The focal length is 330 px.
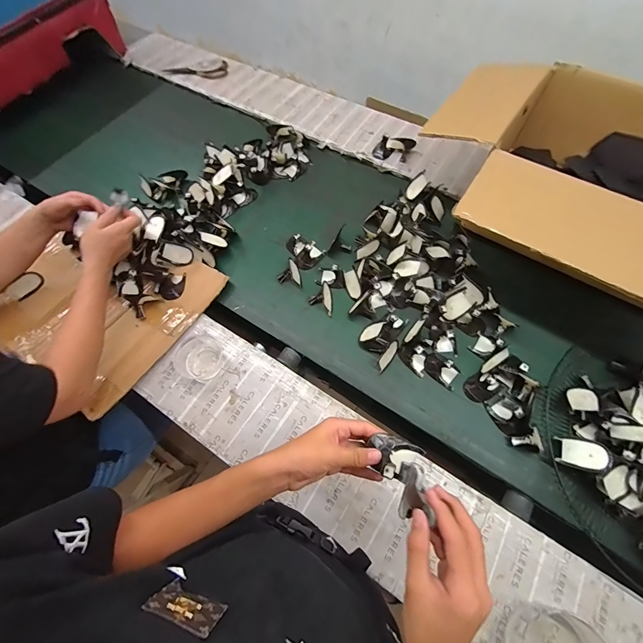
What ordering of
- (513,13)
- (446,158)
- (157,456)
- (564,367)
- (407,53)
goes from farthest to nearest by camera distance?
(407,53)
(513,13)
(157,456)
(446,158)
(564,367)

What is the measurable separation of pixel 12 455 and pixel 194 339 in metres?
0.311

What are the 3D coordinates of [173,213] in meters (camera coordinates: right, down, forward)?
(-0.358, -0.262, 0.789)

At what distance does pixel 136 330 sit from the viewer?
2.222 ft

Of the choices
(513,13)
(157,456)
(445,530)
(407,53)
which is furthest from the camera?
(407,53)

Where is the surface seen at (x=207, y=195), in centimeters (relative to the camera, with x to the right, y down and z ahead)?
(-28.1, -31.1, 80.4)

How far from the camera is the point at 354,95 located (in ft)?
5.565

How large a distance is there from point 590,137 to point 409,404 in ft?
2.427

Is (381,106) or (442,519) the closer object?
(442,519)

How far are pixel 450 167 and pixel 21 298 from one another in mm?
1063

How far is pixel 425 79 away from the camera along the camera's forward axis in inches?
57.24

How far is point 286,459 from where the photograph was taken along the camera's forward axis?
38.2 centimetres

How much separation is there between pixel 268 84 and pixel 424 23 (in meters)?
0.802

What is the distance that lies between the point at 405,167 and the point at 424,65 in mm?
936

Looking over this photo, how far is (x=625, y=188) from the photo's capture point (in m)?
0.765

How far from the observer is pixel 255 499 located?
390 mm

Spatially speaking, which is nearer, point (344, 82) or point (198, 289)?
point (198, 289)

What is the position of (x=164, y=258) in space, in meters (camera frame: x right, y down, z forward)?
(-0.345, -0.138, 0.719)

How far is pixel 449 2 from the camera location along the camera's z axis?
1243 millimetres

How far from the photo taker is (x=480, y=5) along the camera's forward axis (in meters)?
1.208

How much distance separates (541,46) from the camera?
120.9cm

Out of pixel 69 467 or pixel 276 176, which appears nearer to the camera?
pixel 69 467

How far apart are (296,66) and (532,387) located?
78.22 inches
